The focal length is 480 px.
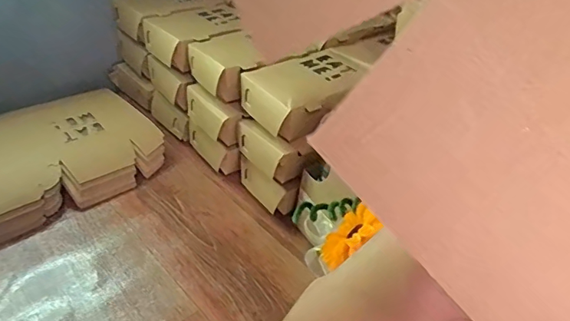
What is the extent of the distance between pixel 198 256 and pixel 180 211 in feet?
0.23

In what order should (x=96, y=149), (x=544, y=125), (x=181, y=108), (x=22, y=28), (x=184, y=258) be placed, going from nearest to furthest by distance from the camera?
1. (x=544, y=125)
2. (x=184, y=258)
3. (x=96, y=149)
4. (x=181, y=108)
5. (x=22, y=28)

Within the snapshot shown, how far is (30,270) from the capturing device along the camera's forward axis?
502 mm

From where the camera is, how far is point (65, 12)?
0.85 metres

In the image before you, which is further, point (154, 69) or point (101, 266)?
point (154, 69)

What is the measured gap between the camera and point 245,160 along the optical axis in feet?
2.05

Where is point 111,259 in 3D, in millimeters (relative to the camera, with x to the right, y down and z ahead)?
(-194, 110, 527)

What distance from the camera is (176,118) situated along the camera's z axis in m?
0.69

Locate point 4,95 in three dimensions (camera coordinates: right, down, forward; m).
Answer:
(-0.398, -0.092, 0.655)

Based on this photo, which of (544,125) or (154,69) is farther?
(154,69)

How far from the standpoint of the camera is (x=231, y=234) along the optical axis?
1.920 feet

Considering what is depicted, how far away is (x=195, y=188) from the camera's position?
0.62 metres

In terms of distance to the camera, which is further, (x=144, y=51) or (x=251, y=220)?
(x=144, y=51)

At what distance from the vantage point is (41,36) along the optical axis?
846 millimetres

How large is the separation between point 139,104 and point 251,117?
0.855 feet

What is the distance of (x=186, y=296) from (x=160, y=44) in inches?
14.13

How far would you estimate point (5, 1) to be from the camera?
28.53 inches

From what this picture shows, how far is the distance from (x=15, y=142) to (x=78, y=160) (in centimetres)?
7.9

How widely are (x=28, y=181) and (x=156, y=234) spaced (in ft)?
0.52

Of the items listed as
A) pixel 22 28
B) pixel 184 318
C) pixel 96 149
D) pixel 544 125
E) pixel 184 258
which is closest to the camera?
pixel 544 125

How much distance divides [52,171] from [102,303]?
177 mm

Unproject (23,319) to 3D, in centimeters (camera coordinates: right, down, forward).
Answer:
(-25.7, 15.7, 46.0)

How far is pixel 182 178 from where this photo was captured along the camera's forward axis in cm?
63.6
